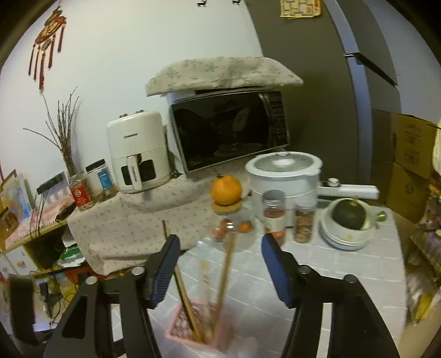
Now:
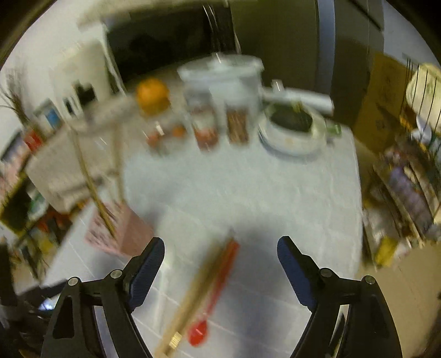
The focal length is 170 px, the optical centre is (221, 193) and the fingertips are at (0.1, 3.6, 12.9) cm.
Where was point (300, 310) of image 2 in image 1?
out of view
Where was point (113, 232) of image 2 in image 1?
[195, 326]
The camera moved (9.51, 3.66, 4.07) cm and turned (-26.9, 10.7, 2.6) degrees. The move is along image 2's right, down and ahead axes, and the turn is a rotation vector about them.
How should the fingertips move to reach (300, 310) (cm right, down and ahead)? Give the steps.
Same point in image 1: out of view, so can't triangulate
Depth: about 19.3 cm
Right of the camera: about 12.1 cm
Down from the camera: about 17.9 cm
Offset = (right, down, depth) - fingertips = (12.1, 17.9, 19.3) - (0.1, 3.6, 12.9) = (12.0, 14.3, 6.4) cm
Between the fingers? no
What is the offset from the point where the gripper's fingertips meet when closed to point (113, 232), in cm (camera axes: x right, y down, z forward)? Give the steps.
Same point in image 1: (195, 326)
Lens distortion: too large to triangulate
Depth: about 23.4 cm
Right of the camera: about -17.9 cm
Down from the camera: about 6.4 cm
Offset = (right, down, depth) - fingertips = (-17.9, 6.4, 23.4) - (0.1, 3.6, 12.9) = (-18.0, 2.8, 10.5) cm
Between the fingers? no
